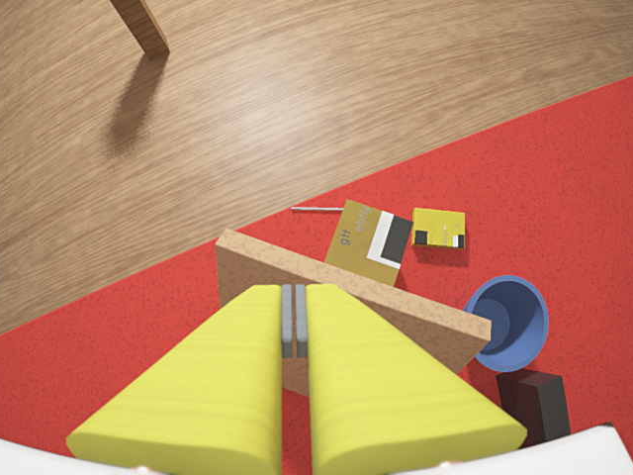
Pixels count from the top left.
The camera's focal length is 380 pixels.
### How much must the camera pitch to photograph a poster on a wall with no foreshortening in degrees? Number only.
77

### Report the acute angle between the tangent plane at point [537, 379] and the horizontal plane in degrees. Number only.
90

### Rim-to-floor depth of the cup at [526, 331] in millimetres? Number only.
49

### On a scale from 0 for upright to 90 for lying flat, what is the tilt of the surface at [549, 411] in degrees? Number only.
90

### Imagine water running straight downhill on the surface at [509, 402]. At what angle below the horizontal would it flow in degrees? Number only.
90

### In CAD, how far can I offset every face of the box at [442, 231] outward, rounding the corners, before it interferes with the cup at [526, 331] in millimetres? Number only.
45

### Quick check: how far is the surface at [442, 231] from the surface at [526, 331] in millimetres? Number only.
125

